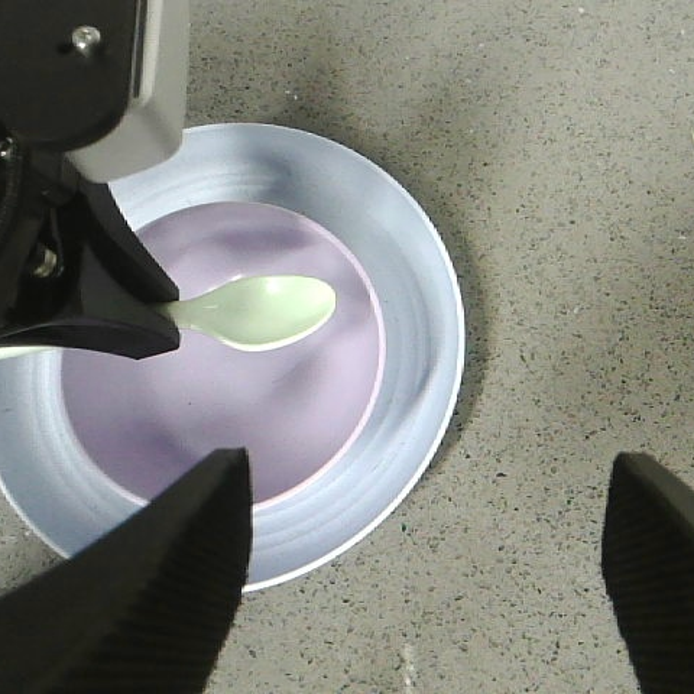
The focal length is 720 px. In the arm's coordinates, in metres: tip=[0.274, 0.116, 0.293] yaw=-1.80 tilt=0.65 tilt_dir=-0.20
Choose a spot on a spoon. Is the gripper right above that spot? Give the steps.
Spoon: pixel (255, 314)
Spot straight below the gripper: (432, 517)
Gap right in the image ≈ -0.070 m
Gap up in the image ≈ 0.074 m
Image right, in the arm's axes = (cos(yaw), sin(yaw)) = (cos(-1.80), sin(-1.80)) = (-0.227, -0.974)
Image up, in the arm's axes = (-sin(yaw), cos(yaw)) = (0.974, -0.227)
Move = gap right · image right + gap up · image up = -0.070 · (-0.227, -0.974) + 0.074 · (0.974, -0.227) = (0.088, 0.051) m
New position = tip + move = (0.274, 0.116) + (0.088, 0.051) = (0.362, 0.167) m
Distance to move = √(0.088² + 0.051²) = 0.102 m
Lined up (within 0.02 m)? 0.102 ≥ 0.02, so no
